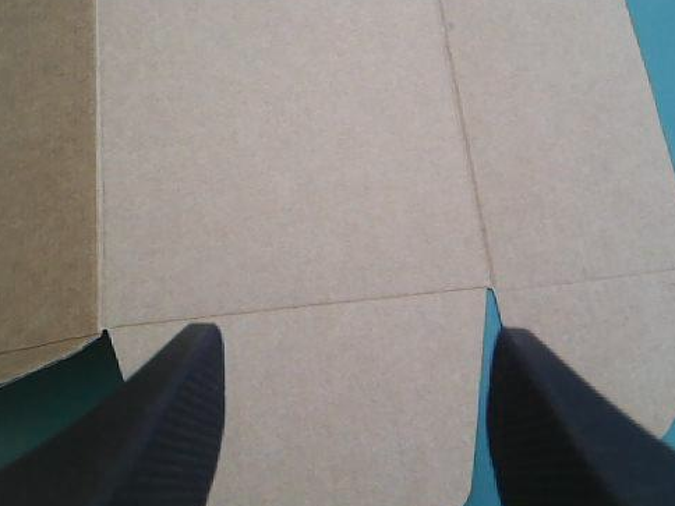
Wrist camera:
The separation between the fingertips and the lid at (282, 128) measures 25.3 centimeters.
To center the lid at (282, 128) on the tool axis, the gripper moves 3.7 centimeters to the left and 2.4 centimeters down.
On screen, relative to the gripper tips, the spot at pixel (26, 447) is lower.
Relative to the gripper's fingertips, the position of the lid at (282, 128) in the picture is higher.
